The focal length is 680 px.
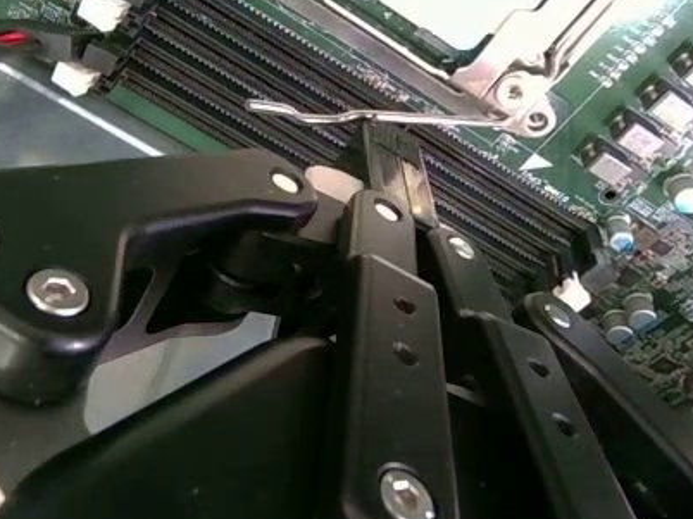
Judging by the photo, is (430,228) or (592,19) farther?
(592,19)

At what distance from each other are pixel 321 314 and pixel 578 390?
43 millimetres

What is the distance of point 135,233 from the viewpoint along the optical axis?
86 millimetres

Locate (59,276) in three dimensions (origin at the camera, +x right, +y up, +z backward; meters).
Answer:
(-0.031, -0.002, -0.074)

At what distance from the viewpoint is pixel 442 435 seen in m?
0.076

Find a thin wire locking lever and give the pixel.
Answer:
[340,118]

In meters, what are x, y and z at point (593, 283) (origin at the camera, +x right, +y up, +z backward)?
(0.068, -0.006, -0.191)

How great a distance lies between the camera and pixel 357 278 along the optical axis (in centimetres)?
9.7

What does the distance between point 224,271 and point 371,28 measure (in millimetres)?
80

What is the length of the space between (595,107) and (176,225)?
12.3cm

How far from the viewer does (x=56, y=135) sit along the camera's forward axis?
6.78 inches

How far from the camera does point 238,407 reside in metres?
0.074

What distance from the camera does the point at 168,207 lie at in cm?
9.3

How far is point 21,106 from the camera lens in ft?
0.561

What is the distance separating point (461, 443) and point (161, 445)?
1.53 inches

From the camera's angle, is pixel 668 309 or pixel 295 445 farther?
pixel 668 309

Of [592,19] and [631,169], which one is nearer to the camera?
[592,19]

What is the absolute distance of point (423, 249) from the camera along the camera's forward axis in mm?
128
